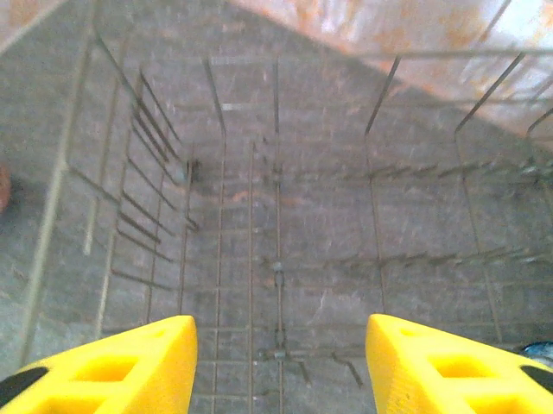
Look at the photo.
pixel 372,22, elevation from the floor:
5.5 cm
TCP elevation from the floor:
29.4 cm
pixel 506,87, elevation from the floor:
4.9 cm
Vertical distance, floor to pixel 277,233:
0.0 cm
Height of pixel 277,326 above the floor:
0.0 cm
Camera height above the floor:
39.4 cm
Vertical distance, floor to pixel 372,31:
4.4 cm
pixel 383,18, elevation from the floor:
6.8 cm
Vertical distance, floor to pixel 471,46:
8.0 cm
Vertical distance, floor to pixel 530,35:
11.7 cm
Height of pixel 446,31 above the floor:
8.5 cm
